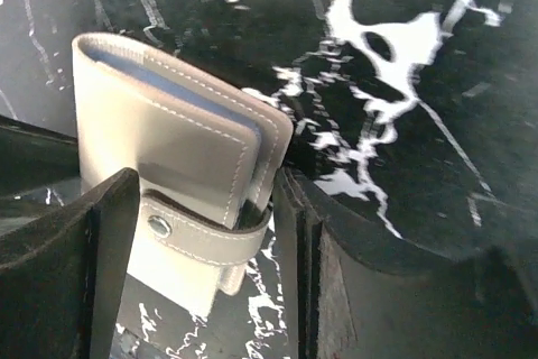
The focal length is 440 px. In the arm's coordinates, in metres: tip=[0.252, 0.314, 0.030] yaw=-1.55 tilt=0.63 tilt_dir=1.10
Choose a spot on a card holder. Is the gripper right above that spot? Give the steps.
Card holder: pixel (204, 146)
Spot straight below the gripper: (205, 175)
Offset right in the picture ≈ 0.003 m
Offset up in the picture ≈ 0.016 m
Picture right, in the arm's axes = (cos(yaw), sin(yaw)) = (cos(-1.55), sin(-1.55)) = (0.021, -1.000)
Picture up, in the arm's axes = (-sin(yaw), cos(yaw)) = (1.000, 0.021)
Move = offset right × picture right + offset up × picture up = 0.003 × (0.021, -1.000) + 0.016 × (1.000, 0.021) = (0.016, -0.003) m
New position = tip + move = (0.252, 0.314) + (0.016, -0.003) = (0.268, 0.311) m
Length of the move = √(0.016² + (-0.003)²) = 0.016 m
Lined up (within 0.02 m)? 0.016 < 0.02, so yes
